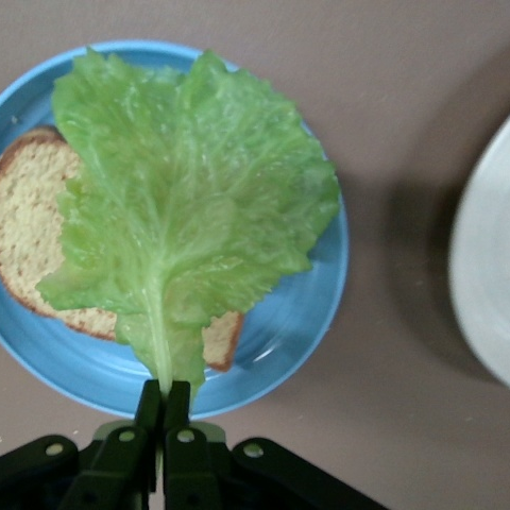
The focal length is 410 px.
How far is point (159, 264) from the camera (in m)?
0.14
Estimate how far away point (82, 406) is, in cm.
27.7
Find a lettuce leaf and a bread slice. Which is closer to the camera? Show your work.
Lettuce leaf: pixel (188, 203), depth ~ 14.0 cm
Bread slice: pixel (28, 228), depth ~ 20.7 cm
Compare the depths: 14.0 < 20.7
Answer: lettuce leaf
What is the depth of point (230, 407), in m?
0.23
